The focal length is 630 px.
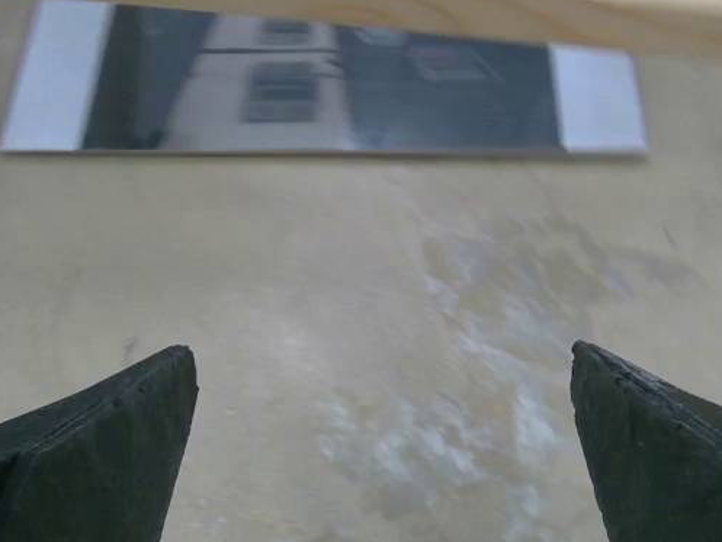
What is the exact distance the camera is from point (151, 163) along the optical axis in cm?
29.7

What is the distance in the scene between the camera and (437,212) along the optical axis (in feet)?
0.923

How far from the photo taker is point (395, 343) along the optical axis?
26.2 cm

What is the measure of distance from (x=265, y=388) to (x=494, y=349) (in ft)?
0.312

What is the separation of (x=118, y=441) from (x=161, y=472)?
24 mm

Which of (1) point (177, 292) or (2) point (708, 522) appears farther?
(1) point (177, 292)

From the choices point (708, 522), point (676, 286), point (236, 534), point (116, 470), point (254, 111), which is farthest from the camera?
point (254, 111)

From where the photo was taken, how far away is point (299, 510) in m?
0.243

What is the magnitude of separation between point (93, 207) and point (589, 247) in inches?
8.79

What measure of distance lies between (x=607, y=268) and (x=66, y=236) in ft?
0.787

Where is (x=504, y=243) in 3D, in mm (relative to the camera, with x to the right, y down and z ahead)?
(63, -12, 275)

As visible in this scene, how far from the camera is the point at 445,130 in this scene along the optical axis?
0.292 metres

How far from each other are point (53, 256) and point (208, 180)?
0.246ft

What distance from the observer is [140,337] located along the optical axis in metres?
0.269

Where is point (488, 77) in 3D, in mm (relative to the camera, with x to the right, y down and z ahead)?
(62, -94, 300)

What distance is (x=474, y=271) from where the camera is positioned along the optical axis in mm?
271

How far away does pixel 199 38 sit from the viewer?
31.7 centimetres

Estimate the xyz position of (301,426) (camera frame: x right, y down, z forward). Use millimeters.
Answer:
(-23, 61, 253)

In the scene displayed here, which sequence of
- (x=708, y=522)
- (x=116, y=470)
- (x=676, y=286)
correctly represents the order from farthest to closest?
(x=676, y=286), (x=116, y=470), (x=708, y=522)

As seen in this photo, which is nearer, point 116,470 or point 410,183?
point 116,470

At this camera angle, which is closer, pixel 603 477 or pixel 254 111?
pixel 603 477

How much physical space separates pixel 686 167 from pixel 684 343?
84 millimetres

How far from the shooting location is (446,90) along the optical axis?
0.980 feet
